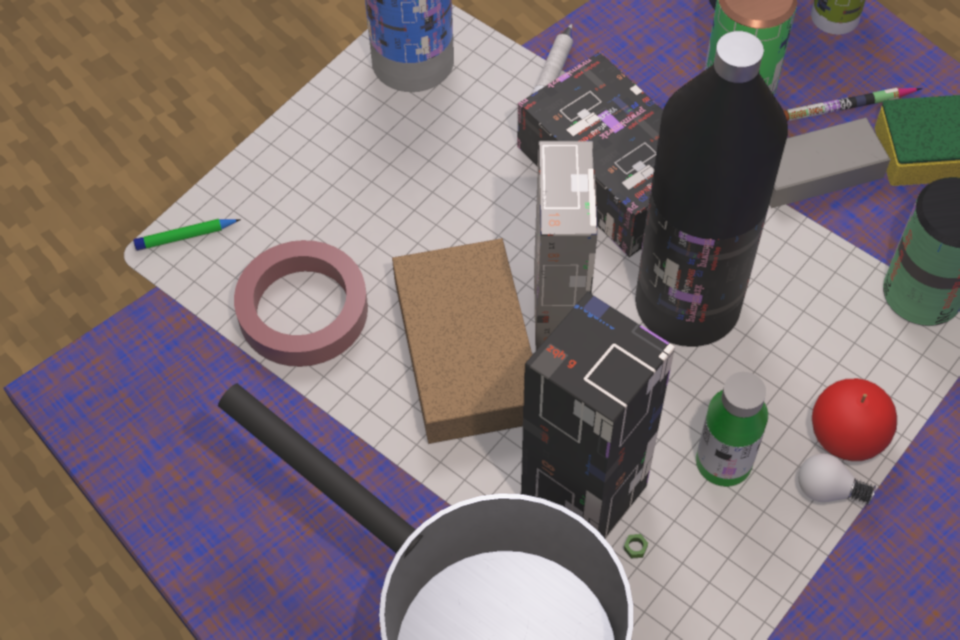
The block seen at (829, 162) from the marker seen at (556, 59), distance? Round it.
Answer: 0.3 meters or so.
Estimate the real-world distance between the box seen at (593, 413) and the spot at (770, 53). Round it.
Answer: 0.5 meters
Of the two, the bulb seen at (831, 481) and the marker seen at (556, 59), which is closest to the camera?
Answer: The bulb sits closer.
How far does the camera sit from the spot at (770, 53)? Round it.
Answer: Looks like 1.3 meters.
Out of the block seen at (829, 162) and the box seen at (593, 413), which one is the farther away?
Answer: The block.
